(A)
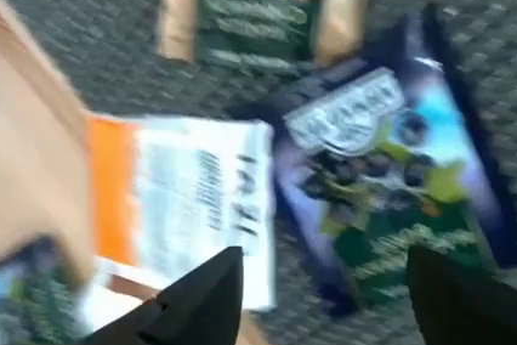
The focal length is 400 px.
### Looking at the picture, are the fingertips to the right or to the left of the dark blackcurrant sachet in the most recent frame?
left

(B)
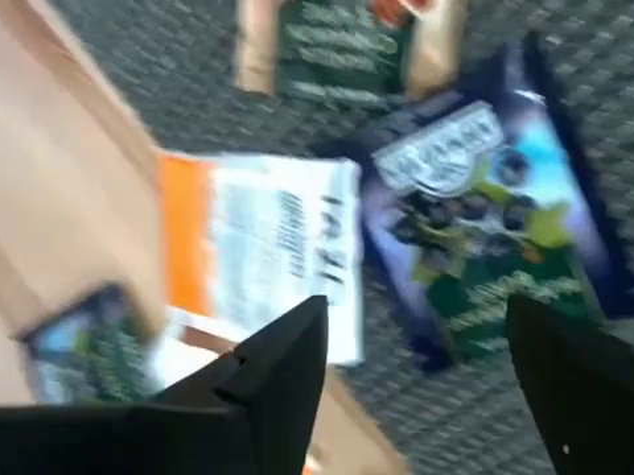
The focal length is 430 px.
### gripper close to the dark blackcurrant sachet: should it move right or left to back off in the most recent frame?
left

